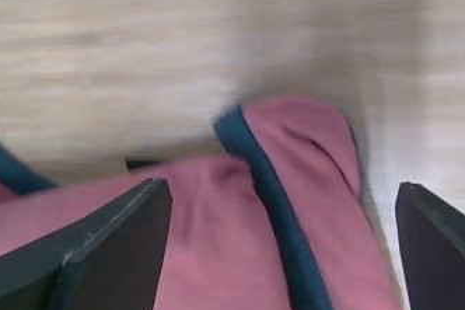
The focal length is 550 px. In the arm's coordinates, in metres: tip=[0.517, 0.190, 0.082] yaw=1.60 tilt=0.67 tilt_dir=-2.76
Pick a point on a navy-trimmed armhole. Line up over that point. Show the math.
Navy-trimmed armhole: at (310, 302)
Spot straight below the gripper: (312, 152)
Gap right in the picture ~ -0.002 m
Gap up in the picture ~ -0.062 m
Picture right, in the arm's axes = (cos(yaw), sin(yaw)) = (cos(1.60), sin(1.60)) = (-0.029, 1.000)
Picture up, in the arm's axes = (-sin(yaw), cos(yaw)) = (-1.000, -0.029)
Move = gap right * picture right + gap up * picture up = -0.002 * (-0.029, 1.000) + (-0.062) * (-1.000, -0.029) = (0.062, 0.000) m
New position = tip + move = (0.517, 0.190) + (0.062, 0.000) = (0.579, 0.190) m
Length of the move = sqrt(0.062**2 + 0.000**2) = 0.062 m
Lined up to begin with (within 0.02 m)? 0.062 >= 0.02, so no
